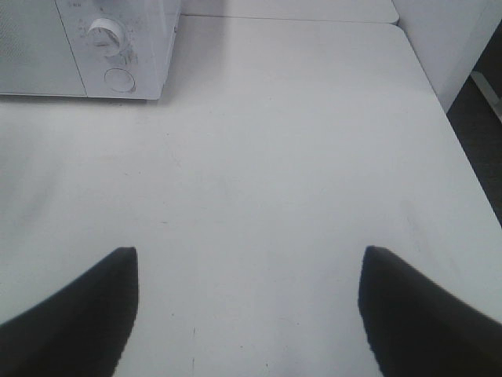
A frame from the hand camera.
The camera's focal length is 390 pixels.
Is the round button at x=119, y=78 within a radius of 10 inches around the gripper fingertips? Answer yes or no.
no
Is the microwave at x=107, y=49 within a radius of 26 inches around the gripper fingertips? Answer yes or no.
yes
